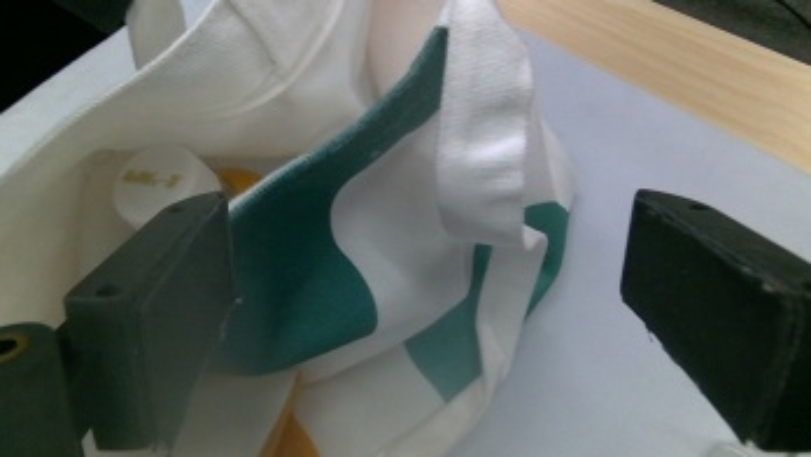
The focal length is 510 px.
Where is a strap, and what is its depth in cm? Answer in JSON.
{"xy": [485, 99], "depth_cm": 12.9}
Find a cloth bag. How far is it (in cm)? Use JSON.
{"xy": [381, 341], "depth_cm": 21.4}
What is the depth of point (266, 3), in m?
0.142
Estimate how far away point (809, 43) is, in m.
1.087
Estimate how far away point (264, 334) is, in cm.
17.6
